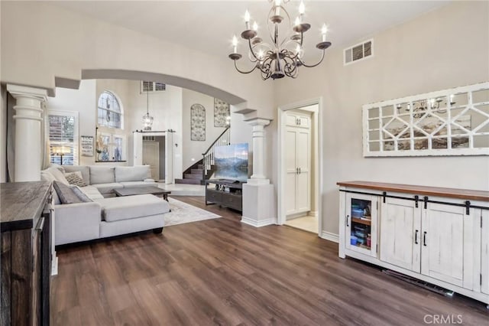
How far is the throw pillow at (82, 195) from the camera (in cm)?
348.6
